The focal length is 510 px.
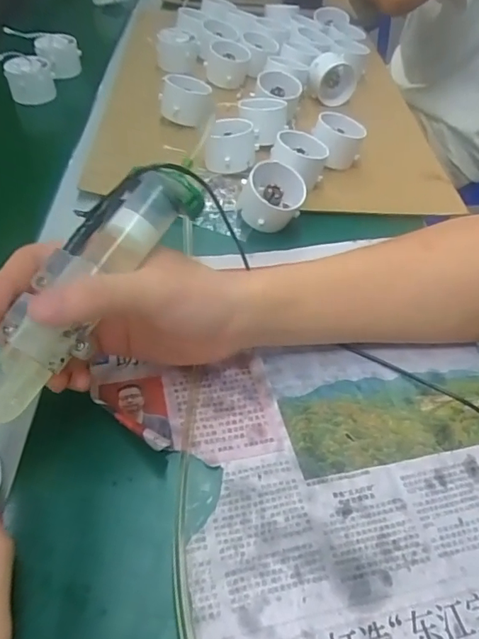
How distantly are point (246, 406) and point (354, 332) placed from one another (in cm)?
8.8

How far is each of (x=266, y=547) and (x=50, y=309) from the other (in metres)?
0.161

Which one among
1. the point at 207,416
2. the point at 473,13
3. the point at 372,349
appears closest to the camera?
the point at 207,416

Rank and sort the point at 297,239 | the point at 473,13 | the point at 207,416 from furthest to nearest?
the point at 473,13 → the point at 297,239 → the point at 207,416

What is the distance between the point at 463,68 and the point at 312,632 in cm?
94.8

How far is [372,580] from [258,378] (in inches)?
5.28

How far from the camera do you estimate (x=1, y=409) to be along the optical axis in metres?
0.239

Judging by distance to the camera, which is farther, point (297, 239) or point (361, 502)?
point (297, 239)

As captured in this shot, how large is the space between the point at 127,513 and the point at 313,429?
119 mm

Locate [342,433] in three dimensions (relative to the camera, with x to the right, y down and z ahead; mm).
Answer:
(64, 70, 313)

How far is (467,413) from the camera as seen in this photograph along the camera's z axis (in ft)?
1.082

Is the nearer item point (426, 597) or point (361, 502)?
point (426, 597)

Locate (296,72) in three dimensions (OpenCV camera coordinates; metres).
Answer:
(0.065, -0.283, 0.582)

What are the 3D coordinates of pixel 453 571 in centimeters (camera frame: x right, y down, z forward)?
(11.0, 13.0, 26.2)

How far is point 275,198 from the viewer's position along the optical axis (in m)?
0.433

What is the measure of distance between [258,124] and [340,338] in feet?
0.877

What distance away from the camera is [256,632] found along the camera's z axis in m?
0.234

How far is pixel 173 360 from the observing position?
1.050ft

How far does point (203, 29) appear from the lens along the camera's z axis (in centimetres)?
65.2

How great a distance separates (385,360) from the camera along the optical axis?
0.354 metres

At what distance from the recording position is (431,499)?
288 mm

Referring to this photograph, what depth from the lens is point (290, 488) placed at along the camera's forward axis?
0.934ft

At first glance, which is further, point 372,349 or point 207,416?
point 372,349
